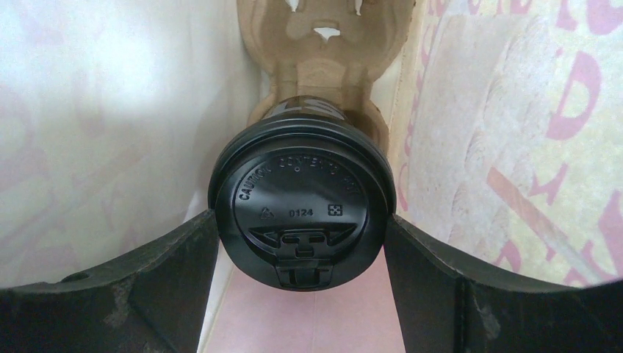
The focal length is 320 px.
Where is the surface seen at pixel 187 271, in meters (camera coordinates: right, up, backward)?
(-0.040, -0.031, -0.107)

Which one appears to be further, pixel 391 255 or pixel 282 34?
pixel 282 34

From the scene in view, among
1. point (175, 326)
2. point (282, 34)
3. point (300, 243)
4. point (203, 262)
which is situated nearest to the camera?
point (175, 326)

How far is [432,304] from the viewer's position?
0.091m

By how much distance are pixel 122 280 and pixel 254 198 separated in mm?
72

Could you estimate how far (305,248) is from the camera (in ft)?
0.475

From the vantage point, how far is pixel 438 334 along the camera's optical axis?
8.6 centimetres

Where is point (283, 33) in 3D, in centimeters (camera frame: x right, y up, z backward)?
(-1.6, 9.6, -20.7)

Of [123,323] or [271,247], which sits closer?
[123,323]

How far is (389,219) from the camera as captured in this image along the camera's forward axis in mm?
134

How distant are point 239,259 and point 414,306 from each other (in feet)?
0.259

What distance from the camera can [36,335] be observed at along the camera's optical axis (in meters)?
0.051

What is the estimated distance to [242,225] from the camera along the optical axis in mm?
142

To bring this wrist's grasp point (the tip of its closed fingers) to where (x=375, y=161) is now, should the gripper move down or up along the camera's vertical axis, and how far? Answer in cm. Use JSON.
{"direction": "up", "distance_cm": 2.6}

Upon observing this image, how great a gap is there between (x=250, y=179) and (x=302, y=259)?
0.044 meters

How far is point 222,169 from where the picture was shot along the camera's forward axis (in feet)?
0.452

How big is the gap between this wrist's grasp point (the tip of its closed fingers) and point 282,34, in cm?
12.8

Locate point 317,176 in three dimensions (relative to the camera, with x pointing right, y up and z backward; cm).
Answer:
(0.4, 0.2, -13.3)

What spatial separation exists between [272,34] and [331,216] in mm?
134

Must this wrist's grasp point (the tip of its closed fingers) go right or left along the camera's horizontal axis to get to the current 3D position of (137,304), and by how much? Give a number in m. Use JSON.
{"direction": "left", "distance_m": 0.038}

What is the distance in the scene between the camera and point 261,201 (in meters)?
0.138

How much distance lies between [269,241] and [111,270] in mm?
73

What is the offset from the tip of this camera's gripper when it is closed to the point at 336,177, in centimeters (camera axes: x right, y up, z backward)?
(1.5, 1.9, 1.7)

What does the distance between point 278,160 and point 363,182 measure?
0.036 meters

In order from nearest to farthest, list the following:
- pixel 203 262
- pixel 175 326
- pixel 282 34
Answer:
pixel 175 326 < pixel 203 262 < pixel 282 34

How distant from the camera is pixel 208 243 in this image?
0.128 metres
